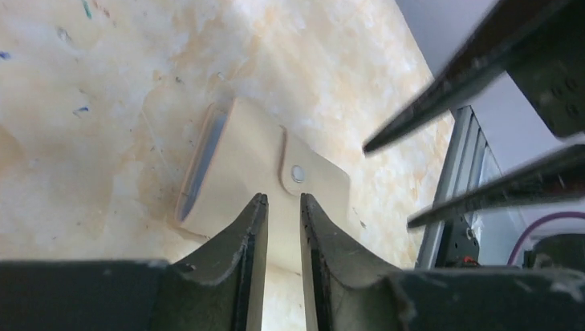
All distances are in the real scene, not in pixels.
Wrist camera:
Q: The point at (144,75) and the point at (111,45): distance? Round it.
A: 2cm.
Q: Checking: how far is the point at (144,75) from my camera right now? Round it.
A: 18cm.
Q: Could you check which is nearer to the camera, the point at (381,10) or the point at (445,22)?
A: The point at (381,10).
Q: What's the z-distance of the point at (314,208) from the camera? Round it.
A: 13cm.
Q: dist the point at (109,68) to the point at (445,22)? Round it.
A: 48cm.
